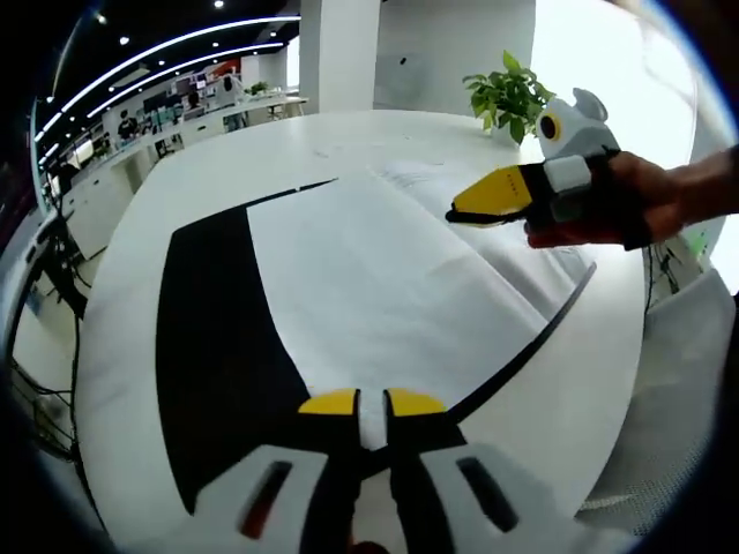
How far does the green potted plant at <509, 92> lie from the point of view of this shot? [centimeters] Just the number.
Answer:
55.9
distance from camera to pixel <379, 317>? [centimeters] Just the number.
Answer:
16.8
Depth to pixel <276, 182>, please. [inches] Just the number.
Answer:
12.8
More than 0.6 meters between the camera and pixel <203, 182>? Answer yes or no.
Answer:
No.
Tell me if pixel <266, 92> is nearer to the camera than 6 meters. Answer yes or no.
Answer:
Yes.
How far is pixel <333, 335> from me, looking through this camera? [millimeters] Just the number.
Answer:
157
